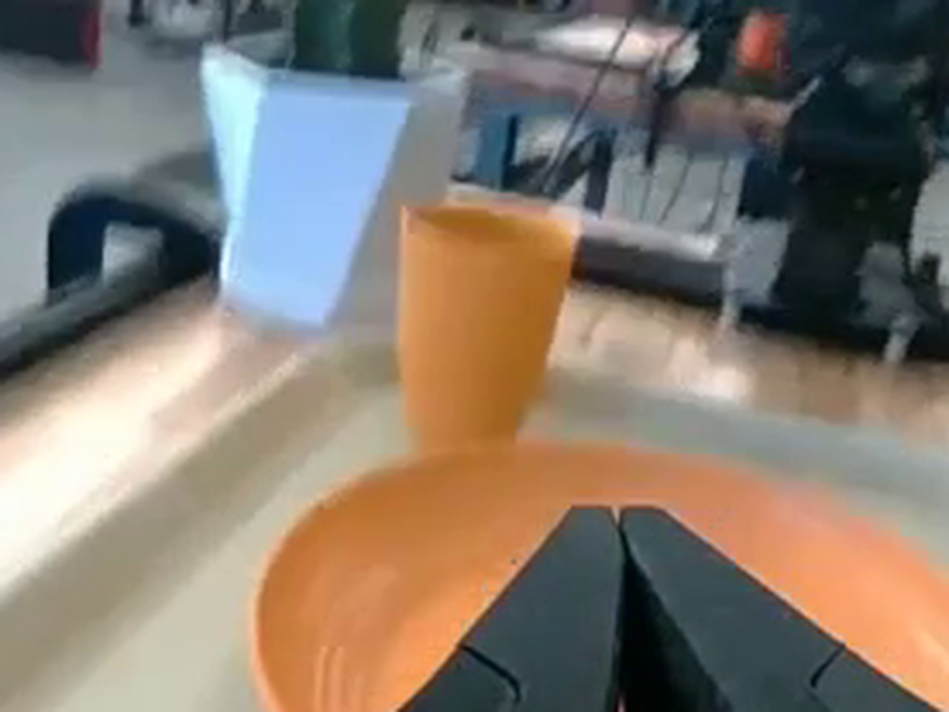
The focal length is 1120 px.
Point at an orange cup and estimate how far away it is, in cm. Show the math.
Pixel: (489, 256)
Edge pixels: (397, 324), (551, 330)
Size in pixels = √((551 - 397)² + (330 - 324)²) = 154 px
Real size ≈ 6.8 cm
Depth = focal length × real size / size in pixels = 1120 × 6.8 / 154 = 49.5 cm
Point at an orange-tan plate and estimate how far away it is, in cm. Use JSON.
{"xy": [397, 558], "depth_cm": 40.3}
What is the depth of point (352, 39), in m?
0.591
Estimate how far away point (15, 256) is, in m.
3.070
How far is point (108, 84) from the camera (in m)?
5.213
